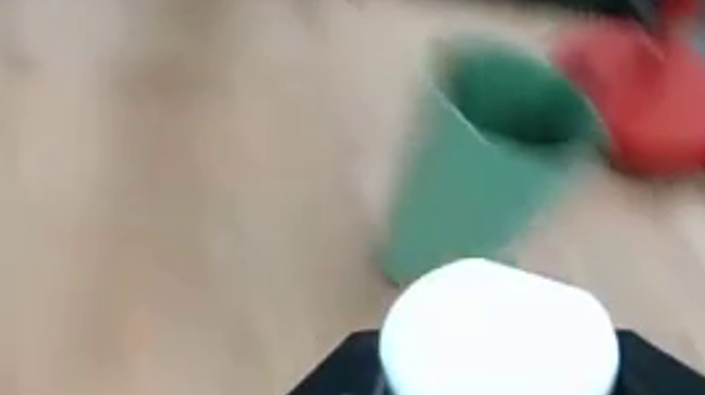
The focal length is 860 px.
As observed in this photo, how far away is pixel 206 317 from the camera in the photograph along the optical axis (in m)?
0.408

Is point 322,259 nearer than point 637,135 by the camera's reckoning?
Yes

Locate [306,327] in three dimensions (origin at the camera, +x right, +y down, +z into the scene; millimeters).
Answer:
(-22, 64, 422)

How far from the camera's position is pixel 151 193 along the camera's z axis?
0.450 meters

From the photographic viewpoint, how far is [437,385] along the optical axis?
9.1 centimetres

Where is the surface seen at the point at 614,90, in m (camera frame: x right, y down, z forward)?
(0.191, -0.077, 0.614)

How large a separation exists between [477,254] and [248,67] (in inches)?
8.50

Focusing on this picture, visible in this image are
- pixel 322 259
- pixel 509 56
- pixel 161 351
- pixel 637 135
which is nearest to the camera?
pixel 161 351

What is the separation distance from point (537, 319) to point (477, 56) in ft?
1.068

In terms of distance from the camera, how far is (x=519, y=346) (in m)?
0.095

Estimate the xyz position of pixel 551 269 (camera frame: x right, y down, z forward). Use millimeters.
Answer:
(121, 44, 511)

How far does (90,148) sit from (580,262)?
0.965 feet

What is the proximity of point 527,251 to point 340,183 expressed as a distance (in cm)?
12.1

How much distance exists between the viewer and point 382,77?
1.938 feet

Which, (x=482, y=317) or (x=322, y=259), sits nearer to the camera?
(x=482, y=317)

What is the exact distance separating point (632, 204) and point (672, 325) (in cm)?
10.5

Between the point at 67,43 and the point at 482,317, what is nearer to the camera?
the point at 482,317

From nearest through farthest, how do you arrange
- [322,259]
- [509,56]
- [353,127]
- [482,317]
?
[482,317], [509,56], [322,259], [353,127]

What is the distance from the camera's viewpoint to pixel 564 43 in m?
0.711

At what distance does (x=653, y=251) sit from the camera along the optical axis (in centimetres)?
55.8

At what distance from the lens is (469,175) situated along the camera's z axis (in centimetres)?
37.9

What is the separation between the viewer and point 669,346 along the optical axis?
0.499 meters

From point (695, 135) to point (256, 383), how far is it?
38.4cm
